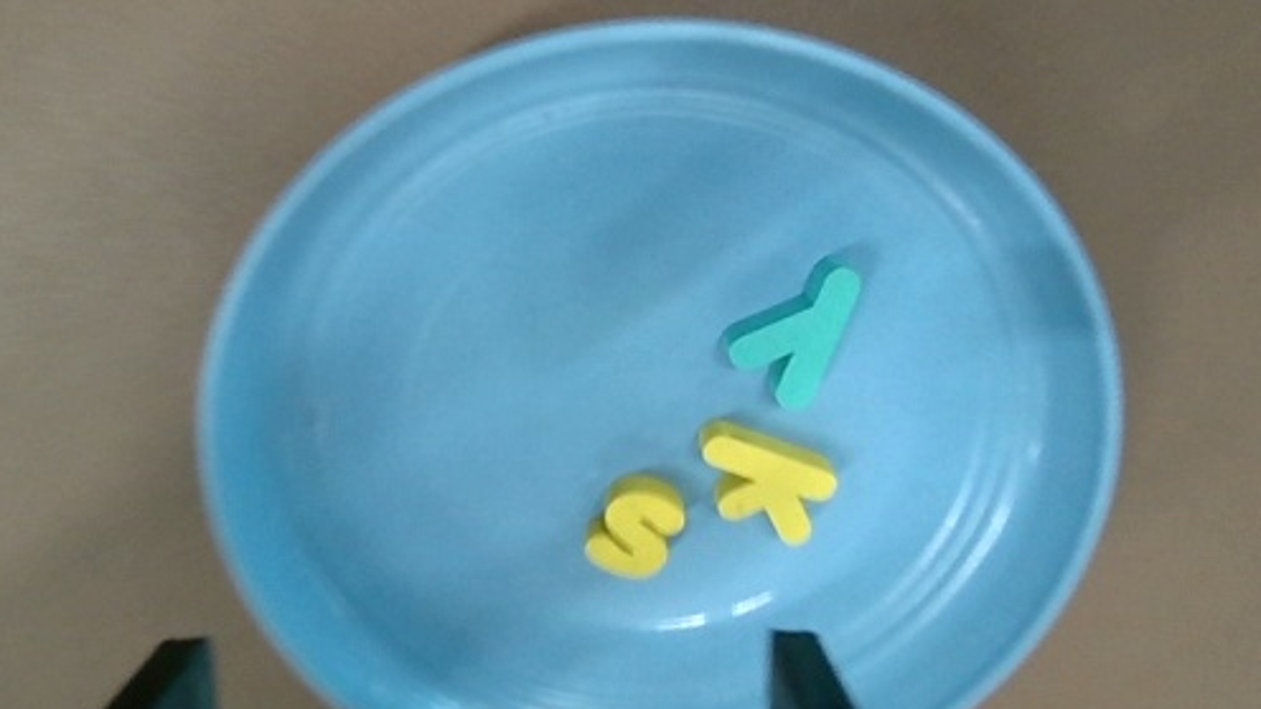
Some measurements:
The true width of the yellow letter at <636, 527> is 17 mm.
